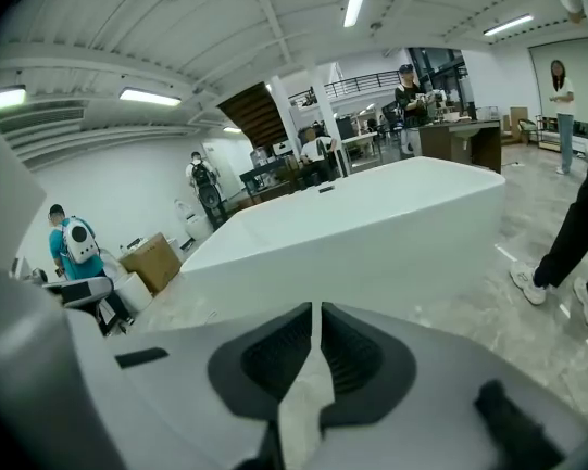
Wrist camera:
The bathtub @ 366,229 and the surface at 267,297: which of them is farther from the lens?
the surface at 267,297
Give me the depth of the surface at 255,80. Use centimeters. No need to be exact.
~269 centimeters
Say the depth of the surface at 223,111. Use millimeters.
~3618 millimeters
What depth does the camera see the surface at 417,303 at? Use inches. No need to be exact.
~24 inches
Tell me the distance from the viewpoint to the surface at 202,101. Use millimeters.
~2973 millimeters
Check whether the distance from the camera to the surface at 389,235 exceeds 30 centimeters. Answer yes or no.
yes
